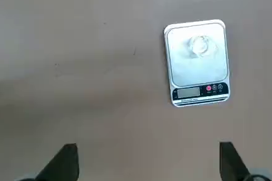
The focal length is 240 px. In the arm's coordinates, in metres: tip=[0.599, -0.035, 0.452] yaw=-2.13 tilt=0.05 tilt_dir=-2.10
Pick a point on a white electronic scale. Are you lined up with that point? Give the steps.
White electronic scale: pixel (179, 68)
Where the gripper would land: (151, 61)
Gap right in the image ≈ 0.065 m
Gap up in the image ≈ -0.014 m
Image right, in the arm's axes = (cos(yaw), sin(yaw)) = (cos(-2.13), sin(-2.13)) = (-0.531, -0.848)
Image up, in the arm's axes = (-sin(yaw), cos(yaw)) = (0.848, -0.531)
Move = gap right × image right + gap up × image up = 0.065 × (-0.531, -0.848) + (-0.014) × (0.848, -0.531) = (-0.046, -0.048) m
Goal = tip + move = (0.599, -0.035) + (-0.046, -0.048) = (0.553, -0.083) m
Length of the move = √((-0.046)² + (-0.048)²) = 0.066 m
Lined up (within 0.02 m)? 0.066 ≥ 0.02, so no
